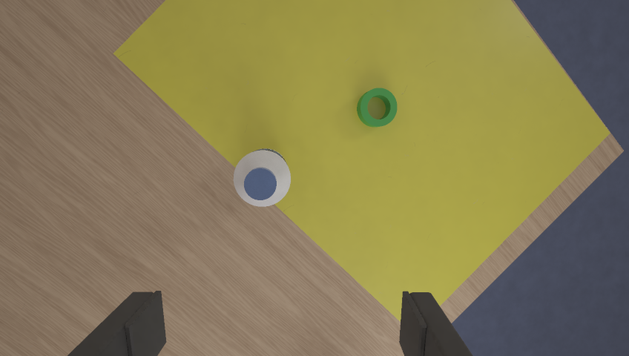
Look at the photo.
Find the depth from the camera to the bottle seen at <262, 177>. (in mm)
~282 mm
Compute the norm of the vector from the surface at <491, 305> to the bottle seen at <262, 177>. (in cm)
~143.5 cm
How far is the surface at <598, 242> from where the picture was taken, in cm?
~135.0 cm
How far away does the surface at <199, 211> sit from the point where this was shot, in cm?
~41.4 cm
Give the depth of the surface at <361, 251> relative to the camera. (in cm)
~44.9 cm
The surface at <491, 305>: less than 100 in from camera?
Yes
